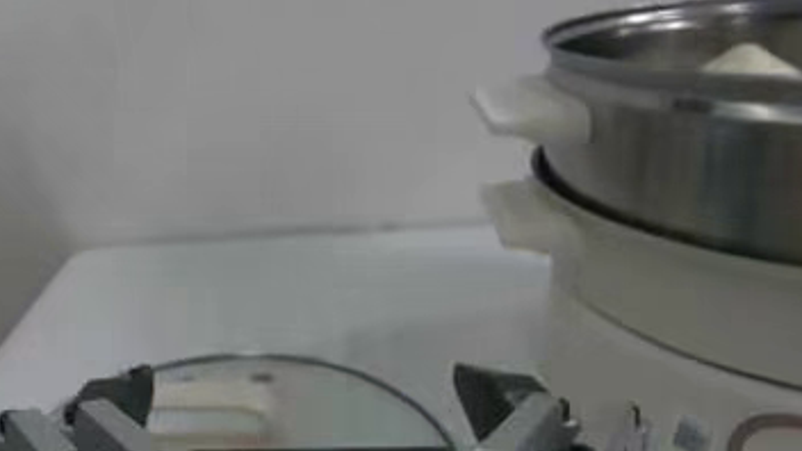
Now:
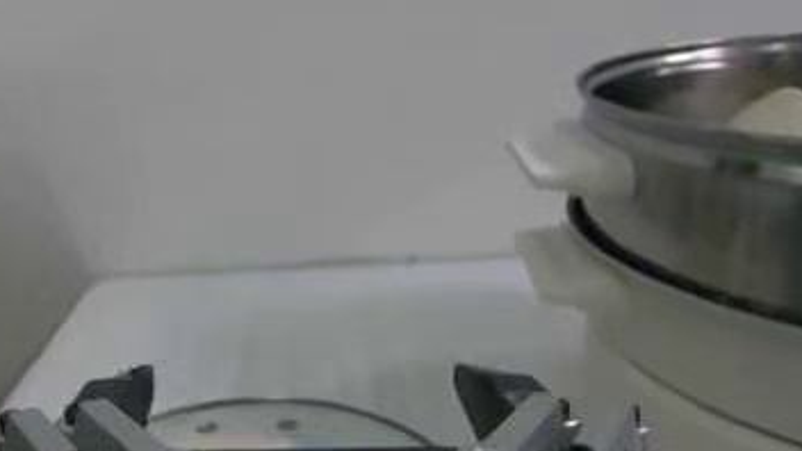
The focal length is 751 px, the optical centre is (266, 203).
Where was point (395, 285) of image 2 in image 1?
[372, 251]
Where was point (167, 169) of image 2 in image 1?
[148, 138]
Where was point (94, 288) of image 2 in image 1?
[76, 257]
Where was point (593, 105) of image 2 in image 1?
[554, 58]
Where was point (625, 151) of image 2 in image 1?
[582, 99]
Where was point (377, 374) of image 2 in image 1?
[352, 332]
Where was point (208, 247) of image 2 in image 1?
[189, 215]
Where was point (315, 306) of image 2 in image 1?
[293, 271]
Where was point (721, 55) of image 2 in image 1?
[680, 16]
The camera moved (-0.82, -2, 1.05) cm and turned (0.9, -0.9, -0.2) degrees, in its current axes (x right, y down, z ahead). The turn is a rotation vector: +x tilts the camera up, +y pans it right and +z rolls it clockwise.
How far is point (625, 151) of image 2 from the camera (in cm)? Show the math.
Same point in image 1: (582, 99)
Lens distortion: small
With the camera's turn undone = (582, 99) rotated by (-0.9, 0.9, 0.2) degrees = (596, 111)
Disparity in y = 111 − 151 = -40 px
Pixels from centre = 111 − 203 = -92 px
Depth = (focal length × move down − pixels from centre × move ahead) / disparity = (751 × (-2) − (-92) × 1.05) / (-40) = (-1502 − (-96.6)) / (-40) = -1405.4 / (-40) = 35.1 cm
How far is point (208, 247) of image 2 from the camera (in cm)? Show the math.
Same point in image 1: (189, 215)
Lens distortion: small
With the camera's turn undone = (189, 215) rotated by (-0.9, 0.9, 0.2) degrees = (201, 227)
Disparity in y = 227 − 247 = -20 px
Pixels from centre = 227 − 203 = 24 px
Depth = (focal length × move down − pixels from centre × move ahead) / disparity = (751 × (-2) − 24 × 1.05) / (-20) = (-1502 − 25.2) / (-20) = -1527.2 / (-20) = 76.4 cm
